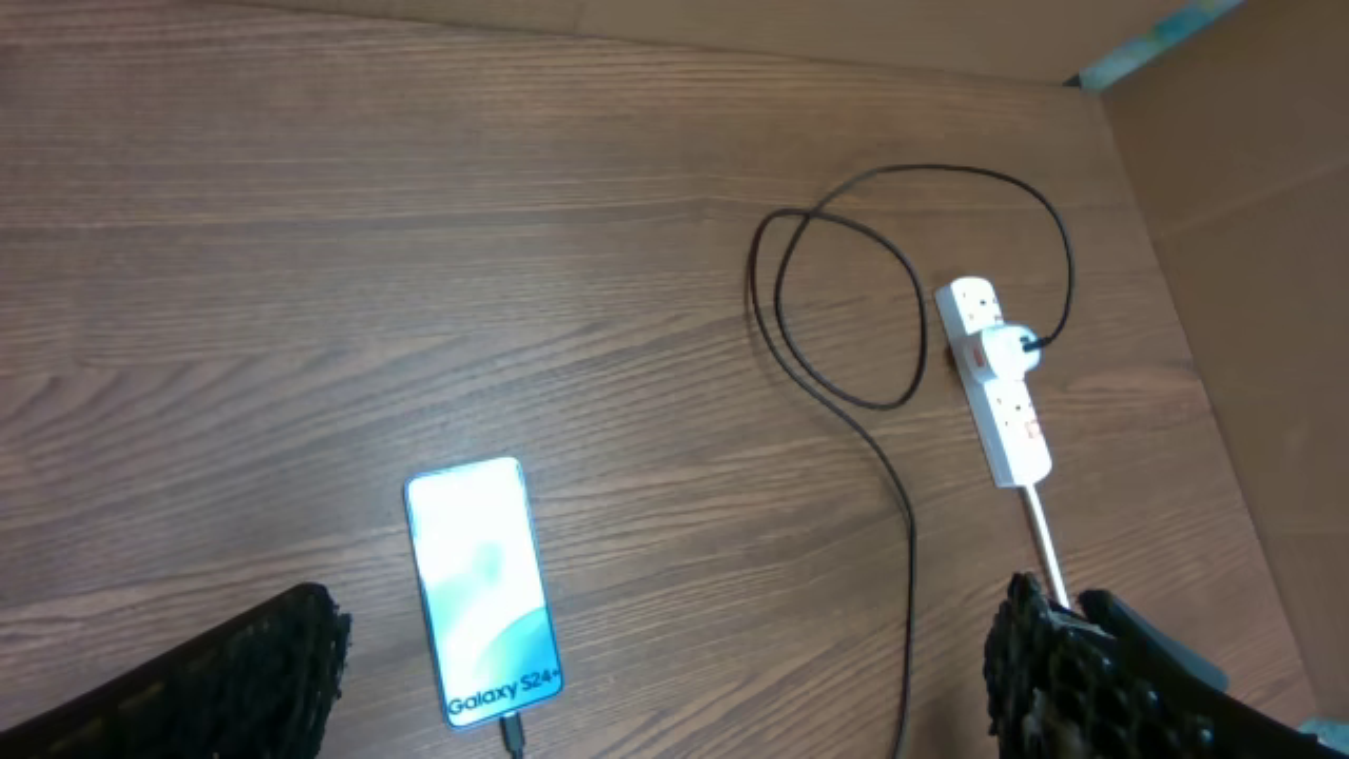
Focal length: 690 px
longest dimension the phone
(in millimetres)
Approx. 159 millimeters.
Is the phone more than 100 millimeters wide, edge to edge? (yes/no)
No.
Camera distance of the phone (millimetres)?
Approx. 438 millimeters.
